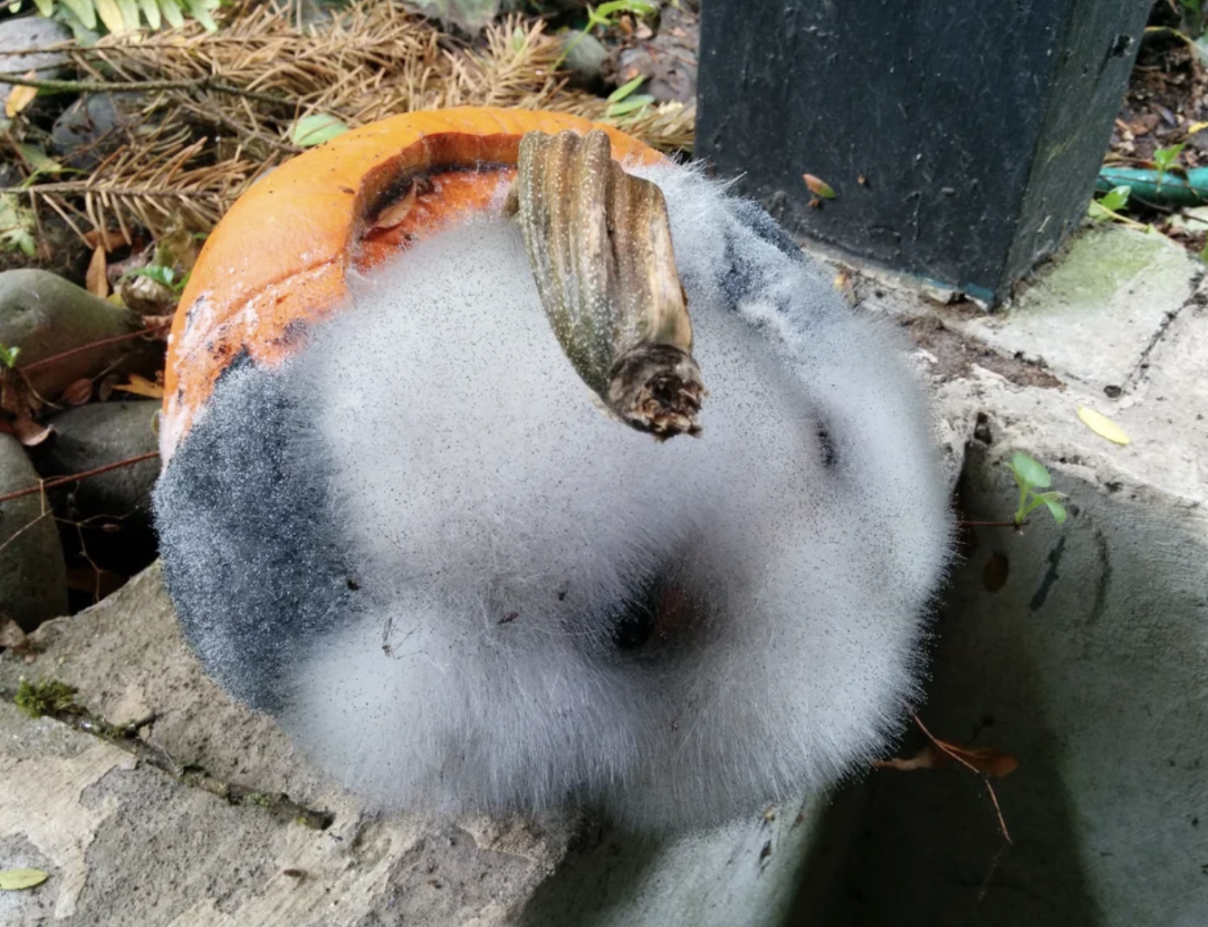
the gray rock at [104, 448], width about 1.9 inches
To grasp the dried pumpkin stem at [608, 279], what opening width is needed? about 1.3 inches
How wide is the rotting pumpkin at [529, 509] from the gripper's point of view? about 8.7 inches
